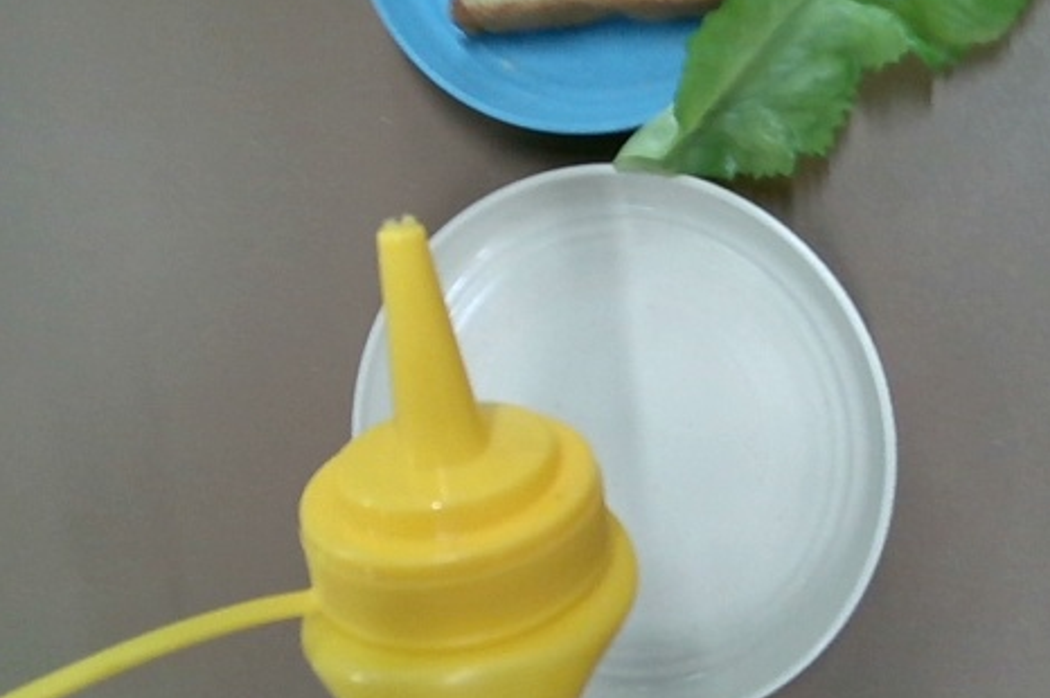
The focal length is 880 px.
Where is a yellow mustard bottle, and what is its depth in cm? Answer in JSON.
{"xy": [472, 557], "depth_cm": 9.4}
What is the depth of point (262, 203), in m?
0.374
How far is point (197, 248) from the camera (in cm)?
38.9
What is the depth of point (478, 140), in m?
0.335
